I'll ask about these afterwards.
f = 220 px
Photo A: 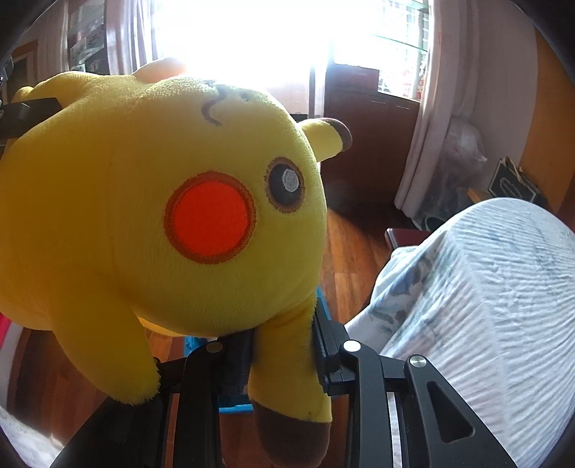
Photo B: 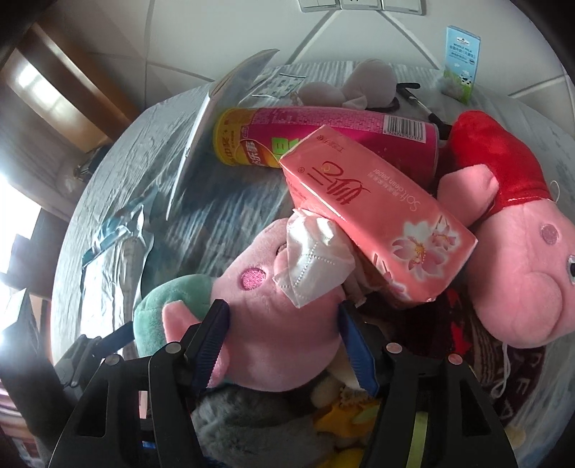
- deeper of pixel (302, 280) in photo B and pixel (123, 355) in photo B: pixel (123, 355) in photo B
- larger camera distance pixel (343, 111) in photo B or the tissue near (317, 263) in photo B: pixel (343, 111) in photo B
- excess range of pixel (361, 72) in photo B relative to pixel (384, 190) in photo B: 0.087 m
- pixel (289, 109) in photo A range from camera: 3.087 m
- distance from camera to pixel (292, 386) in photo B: 0.105 m
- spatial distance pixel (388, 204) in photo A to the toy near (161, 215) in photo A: 1.691 m
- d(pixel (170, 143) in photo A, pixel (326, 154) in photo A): 0.134 m
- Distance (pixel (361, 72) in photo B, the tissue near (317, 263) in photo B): 0.243 m
